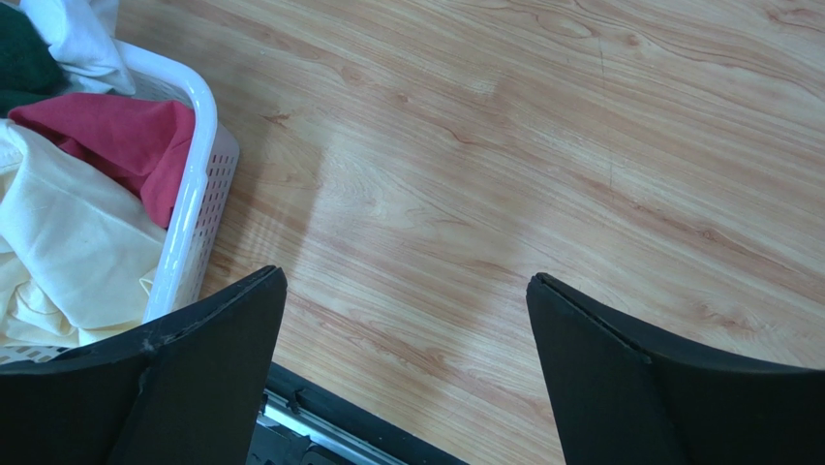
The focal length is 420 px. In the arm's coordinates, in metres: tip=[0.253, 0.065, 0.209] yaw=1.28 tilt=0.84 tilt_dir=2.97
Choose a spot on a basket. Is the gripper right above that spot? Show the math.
Basket: at (201, 199)
Spot straight below the gripper: (441, 240)
Offset right in the image ≈ -0.148 m
Offset up in the image ≈ 0.034 m
Image right, in the arm's axes = (cos(yaw), sin(yaw)) = (cos(1.28), sin(1.28)) = (0.287, 0.958)
Image up, in the arm's axes = (-sin(yaw), cos(yaw)) = (-0.958, 0.287)
Move = offset right × image right + offset up × image up = -0.148 × (0.287, 0.958) + 0.034 × (-0.958, 0.287) = (-0.075, -0.132) m
Target = tip + move = (0.253, 0.065) + (-0.075, -0.132) = (0.178, -0.067) m
Length of the move = √((-0.075)² + (-0.132)²) = 0.152 m
Lined up (within 0.02 m)? 0.152 ≥ 0.02, so no
